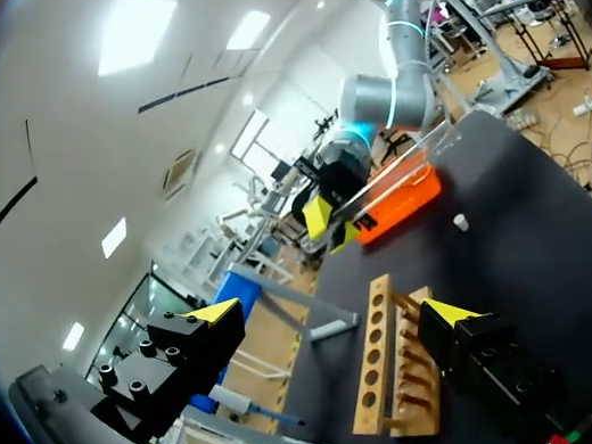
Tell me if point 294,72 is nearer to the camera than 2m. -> No
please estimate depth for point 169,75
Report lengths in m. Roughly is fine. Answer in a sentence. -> I'd say 1.9m.
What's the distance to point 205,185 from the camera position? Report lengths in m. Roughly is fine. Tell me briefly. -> Somewhere near 5.8m.
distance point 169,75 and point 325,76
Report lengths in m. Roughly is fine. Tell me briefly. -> About 3.6m apart.
